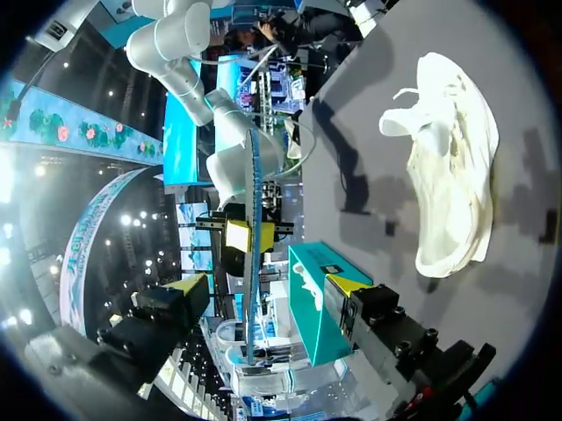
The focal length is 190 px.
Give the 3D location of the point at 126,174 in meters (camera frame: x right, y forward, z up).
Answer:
(-3.745, 3.486, 0.885)

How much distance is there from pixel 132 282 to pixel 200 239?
276.0 centimetres

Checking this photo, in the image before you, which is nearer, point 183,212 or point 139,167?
point 139,167

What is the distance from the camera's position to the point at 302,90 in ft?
7.00

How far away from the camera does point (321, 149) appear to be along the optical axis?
2.212 ft

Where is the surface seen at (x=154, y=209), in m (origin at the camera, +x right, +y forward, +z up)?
(-3.729, 4.895, 0.033)

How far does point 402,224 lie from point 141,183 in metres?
5.65

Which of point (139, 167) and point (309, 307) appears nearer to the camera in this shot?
point (309, 307)

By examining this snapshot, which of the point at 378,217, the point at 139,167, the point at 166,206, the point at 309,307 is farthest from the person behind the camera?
the point at 166,206

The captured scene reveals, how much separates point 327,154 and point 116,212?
489.8 centimetres

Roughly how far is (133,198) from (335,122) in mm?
5240

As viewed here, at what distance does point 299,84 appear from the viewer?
210.5cm

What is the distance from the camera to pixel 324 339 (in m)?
0.39

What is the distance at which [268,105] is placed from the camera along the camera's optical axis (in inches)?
90.51

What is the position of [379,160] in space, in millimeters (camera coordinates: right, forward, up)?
(230, 353, 111)

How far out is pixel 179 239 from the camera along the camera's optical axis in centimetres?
569.7

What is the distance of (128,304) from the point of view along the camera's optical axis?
330.6 cm

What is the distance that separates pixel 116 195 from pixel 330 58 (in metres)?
4.83

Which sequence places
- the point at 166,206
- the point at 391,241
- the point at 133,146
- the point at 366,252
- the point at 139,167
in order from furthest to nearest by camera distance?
1. the point at 166,206
2. the point at 139,167
3. the point at 133,146
4. the point at 366,252
5. the point at 391,241

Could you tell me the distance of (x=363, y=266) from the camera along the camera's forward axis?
44.1 centimetres

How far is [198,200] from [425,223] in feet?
20.12

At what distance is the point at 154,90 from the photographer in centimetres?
382.7

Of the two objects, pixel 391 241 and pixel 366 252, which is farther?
pixel 366 252
